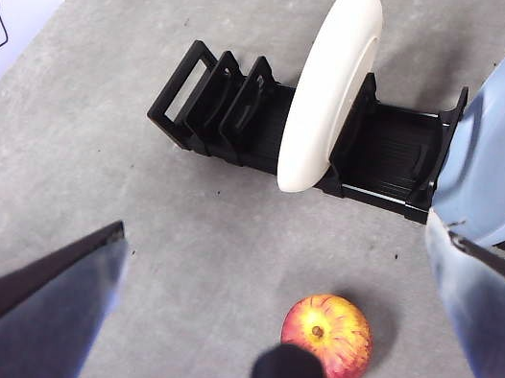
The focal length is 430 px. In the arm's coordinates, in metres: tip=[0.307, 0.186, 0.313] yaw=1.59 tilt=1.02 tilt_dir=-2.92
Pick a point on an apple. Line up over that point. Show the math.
Apple: at (324, 323)
Where the gripper would land: (384, 376)
Error right in the image ≈ -0.036 m
Error up in the image ≈ 0.030 m
Image right, in the arm's axes = (cos(yaw), sin(yaw)) = (cos(1.59), sin(1.59)) = (-0.019, 1.000)
Image up, in the arm's axes = (-sin(yaw), cos(yaw)) = (-1.000, -0.019)
Move = error right × image right + error up × image up = -0.036 × (-0.019, 1.000) + 0.030 × (-1.000, -0.019) = (-0.029, -0.037) m
Goal = tip + move = (0.307, 0.186) + (-0.029, -0.037) = (0.278, 0.149) m
Length of the move = √((-0.029)² + (-0.037)²) = 0.047 m
Lined up to begin with (within 0.02 m)? 0.047 ≥ 0.02, so no
